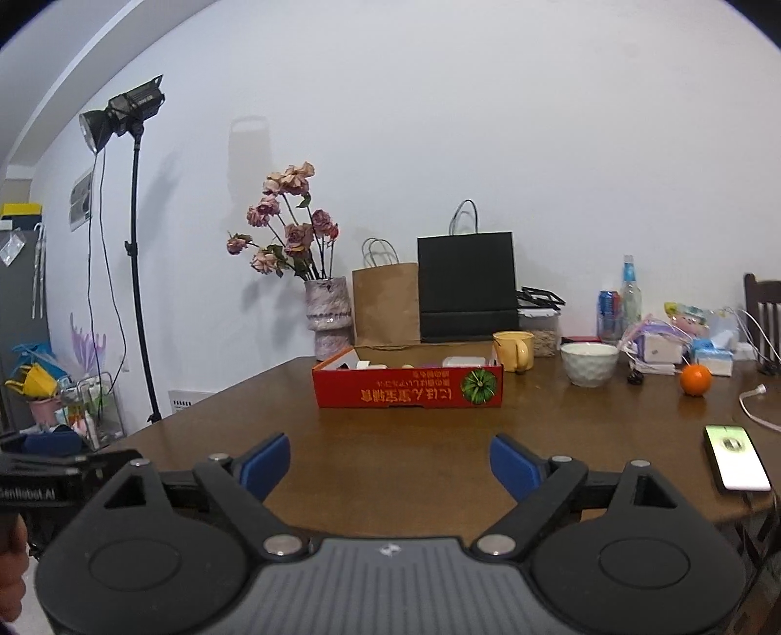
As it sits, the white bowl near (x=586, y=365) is 6.5cm tall.
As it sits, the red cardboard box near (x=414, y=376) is 6.9cm tall.
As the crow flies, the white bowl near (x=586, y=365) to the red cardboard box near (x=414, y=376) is 31.8cm.
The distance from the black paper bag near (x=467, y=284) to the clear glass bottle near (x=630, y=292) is 46.4cm.
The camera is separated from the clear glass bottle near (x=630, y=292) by 82.4cm.
